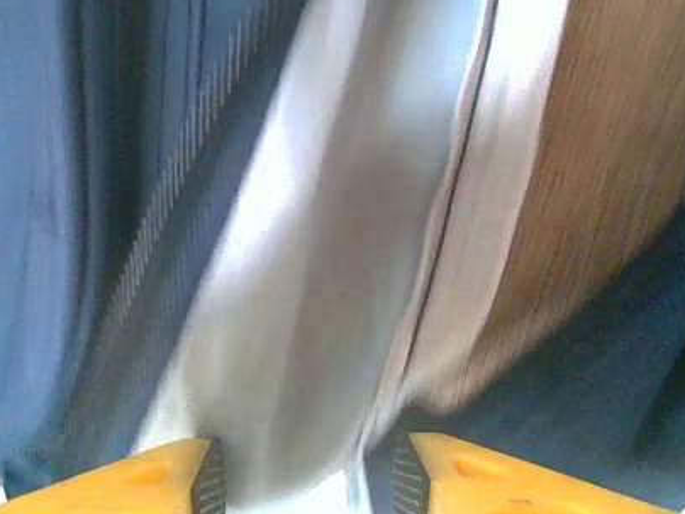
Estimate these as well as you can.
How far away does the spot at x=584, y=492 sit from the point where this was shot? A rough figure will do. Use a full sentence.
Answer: The spot at x=584, y=492 appears at a camera distance of 75 millimeters.
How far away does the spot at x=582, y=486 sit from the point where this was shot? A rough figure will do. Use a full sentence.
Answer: The spot at x=582, y=486 appears at a camera distance of 76 millimeters.
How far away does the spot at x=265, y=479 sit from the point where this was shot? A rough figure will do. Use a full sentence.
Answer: The spot at x=265, y=479 appears at a camera distance of 96 millimeters.
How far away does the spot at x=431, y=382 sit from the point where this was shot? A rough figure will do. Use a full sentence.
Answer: The spot at x=431, y=382 appears at a camera distance of 97 millimeters.
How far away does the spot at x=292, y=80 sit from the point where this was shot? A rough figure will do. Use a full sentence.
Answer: The spot at x=292, y=80 appears at a camera distance of 83 millimeters.
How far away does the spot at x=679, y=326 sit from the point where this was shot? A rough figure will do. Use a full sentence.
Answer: The spot at x=679, y=326 appears at a camera distance of 95 millimeters.
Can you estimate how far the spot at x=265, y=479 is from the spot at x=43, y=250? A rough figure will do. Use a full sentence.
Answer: The spot at x=265, y=479 lies at a distance from the spot at x=43, y=250 of about 62 millimeters.
